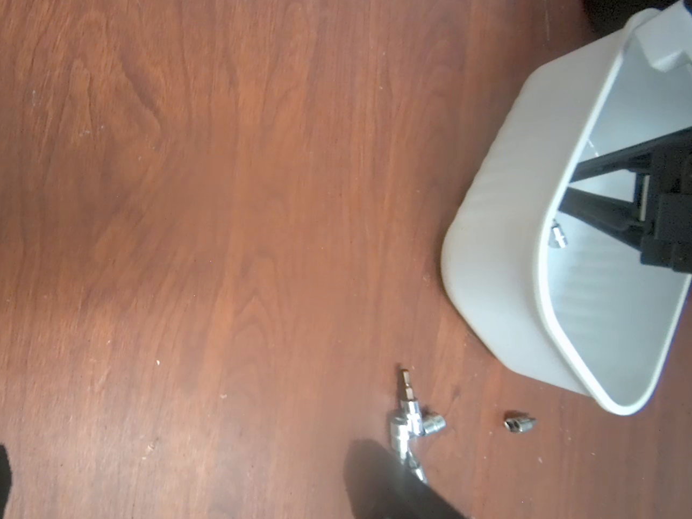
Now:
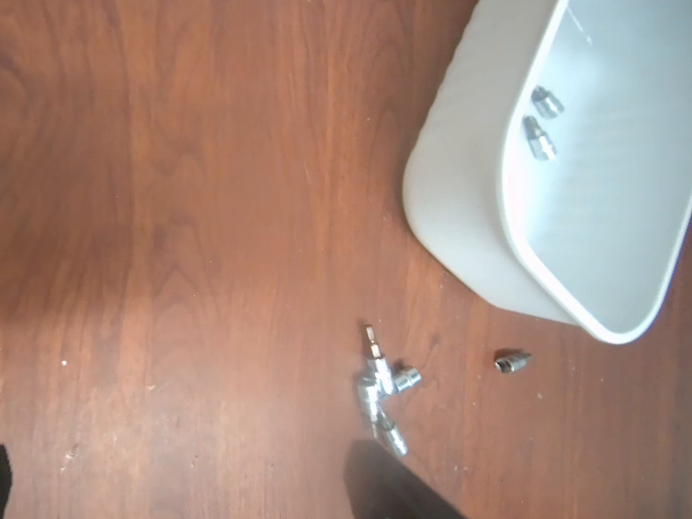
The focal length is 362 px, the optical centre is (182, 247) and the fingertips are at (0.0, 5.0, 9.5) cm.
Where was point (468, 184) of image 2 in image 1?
[506, 258]
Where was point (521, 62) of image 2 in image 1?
[556, 166]
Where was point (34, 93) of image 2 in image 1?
[167, 131]
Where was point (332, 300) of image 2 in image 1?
[375, 343]
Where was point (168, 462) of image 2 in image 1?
[228, 467]
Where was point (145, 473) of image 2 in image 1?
[209, 474]
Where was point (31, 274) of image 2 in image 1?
[143, 280]
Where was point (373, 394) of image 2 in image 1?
[404, 433]
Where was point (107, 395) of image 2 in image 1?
[187, 397]
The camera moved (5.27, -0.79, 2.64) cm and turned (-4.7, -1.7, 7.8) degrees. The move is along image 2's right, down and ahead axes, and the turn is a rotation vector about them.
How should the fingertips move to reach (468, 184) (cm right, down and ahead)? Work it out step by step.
Match in image 1: (506, 258)
Lens distortion: small
Corrected for the turn = (506, 258) rotated by (4.7, 1.7, -7.8) degrees = (524, 182)
Disparity in x = 524 - 468 = 56 px
Pixels from centre = 524 - 182 = 342 px
Depth = (focal length * move right - pixels from centre * move ahead) / disparity = (362 * 5.27 - 342 * 2.64) / 56 = (1907.74 - 902.88) / 56 = 1004.86 / 56 = 17.9 cm
Right of the camera: about 14.2 cm
Down from the camera: about -2.9 cm
Offset = (right, down, depth) - fingertips = (14.2, -2.9, 17.9) - (0.0, 5.0, 9.5) = (14.2, -7.9, 8.4) cm
Between the fingers? no
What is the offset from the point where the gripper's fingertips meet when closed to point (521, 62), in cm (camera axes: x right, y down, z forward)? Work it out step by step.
Match in image 1: (556, 166)
Lens distortion: small
Corrected for the turn = (556, 166) rotated by (4.7, 1.7, -7.8) degrees = (573, 77)
Disparity in x = 573 - 521 = 52 px
Pixels from centre = 573 - 182 = 391 px
Depth = (focal length * move right - pixels from centre * move ahead) / disparity = (362 * 5.27 - 391 * 2.64) / 52 = (1907.74 - 1032.24) / 52 = 875.5 / 52 = 16.8 cm
Right of the camera: about 15.8 cm
Down from the camera: about -8.1 cm
Offset = (right, down, depth) - fingertips = (15.8, -8.1, 16.8) - (0.0, 5.0, 9.5) = (15.8, -13.1, 7.3) cm
Between the fingers? no
